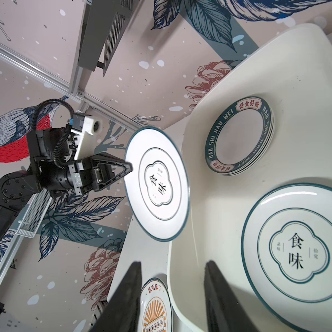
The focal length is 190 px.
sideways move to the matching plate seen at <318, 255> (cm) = 19.6 right
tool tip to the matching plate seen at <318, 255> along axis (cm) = 10.6
